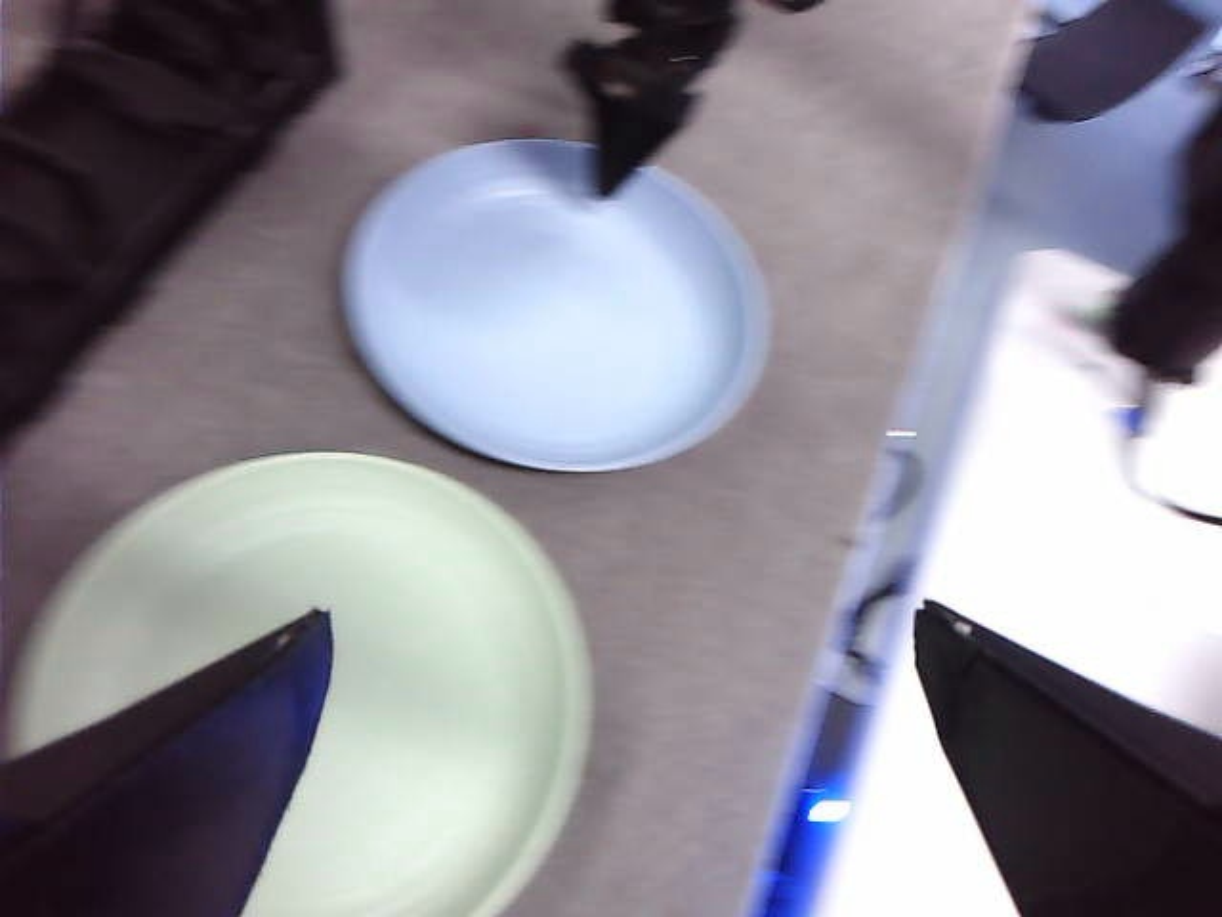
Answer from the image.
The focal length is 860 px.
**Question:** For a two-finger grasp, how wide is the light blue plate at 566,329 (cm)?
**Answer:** 21.8 centimeters

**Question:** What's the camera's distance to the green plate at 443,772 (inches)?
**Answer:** 13.3 inches

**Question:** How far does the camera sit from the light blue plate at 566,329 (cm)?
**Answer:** 44.4 centimeters

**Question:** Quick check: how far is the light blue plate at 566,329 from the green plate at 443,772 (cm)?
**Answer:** 22.0 centimeters

